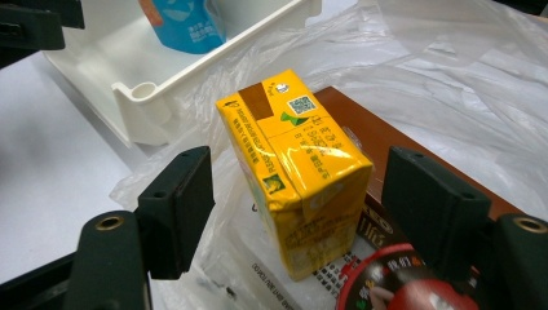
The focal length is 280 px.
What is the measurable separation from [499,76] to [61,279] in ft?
0.779

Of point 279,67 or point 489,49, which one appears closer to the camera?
point 489,49

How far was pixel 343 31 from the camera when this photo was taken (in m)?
0.194

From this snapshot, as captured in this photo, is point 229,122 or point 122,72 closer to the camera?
point 229,122

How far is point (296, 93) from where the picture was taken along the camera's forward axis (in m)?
0.123

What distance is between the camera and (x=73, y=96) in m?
0.325

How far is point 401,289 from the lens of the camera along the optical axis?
10.2cm

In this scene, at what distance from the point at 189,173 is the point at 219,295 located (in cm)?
9.3

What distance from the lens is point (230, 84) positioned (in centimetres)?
16.7

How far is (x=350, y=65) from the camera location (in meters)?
0.206

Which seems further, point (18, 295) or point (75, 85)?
point (75, 85)

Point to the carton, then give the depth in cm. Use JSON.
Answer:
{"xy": [294, 175], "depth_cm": 10.0}

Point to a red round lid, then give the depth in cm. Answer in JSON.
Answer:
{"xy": [393, 284], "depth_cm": 10.4}

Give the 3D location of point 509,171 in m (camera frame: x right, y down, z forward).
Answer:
(0.171, 0.012, 0.201)

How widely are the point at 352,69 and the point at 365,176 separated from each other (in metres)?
0.126

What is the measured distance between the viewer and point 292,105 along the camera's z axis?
0.119m

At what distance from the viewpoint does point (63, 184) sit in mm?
251

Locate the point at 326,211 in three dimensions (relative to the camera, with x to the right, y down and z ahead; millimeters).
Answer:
(21, 22, 112)

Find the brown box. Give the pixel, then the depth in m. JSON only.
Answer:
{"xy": [362, 122], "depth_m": 0.179}

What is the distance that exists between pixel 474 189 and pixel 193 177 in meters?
0.074
